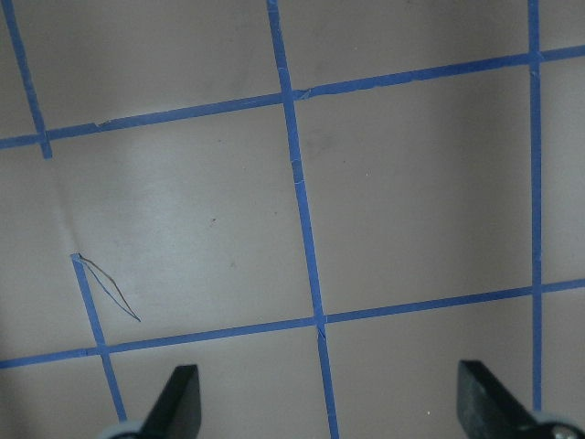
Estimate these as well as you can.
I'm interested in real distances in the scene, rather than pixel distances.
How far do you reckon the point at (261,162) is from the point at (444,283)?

9.3 inches or so.

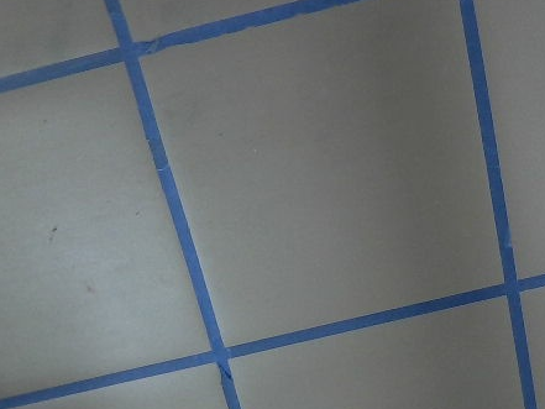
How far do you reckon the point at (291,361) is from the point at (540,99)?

11.0 inches or so.

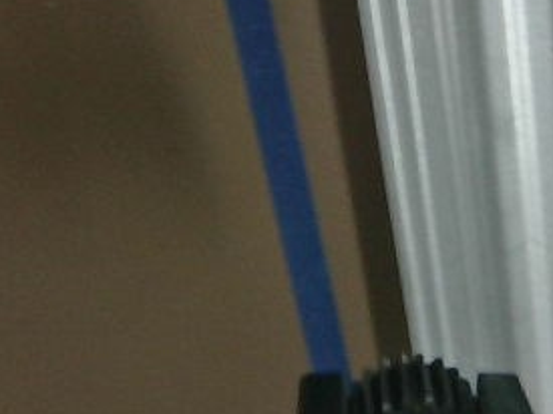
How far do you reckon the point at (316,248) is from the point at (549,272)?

2.3 inches or so.

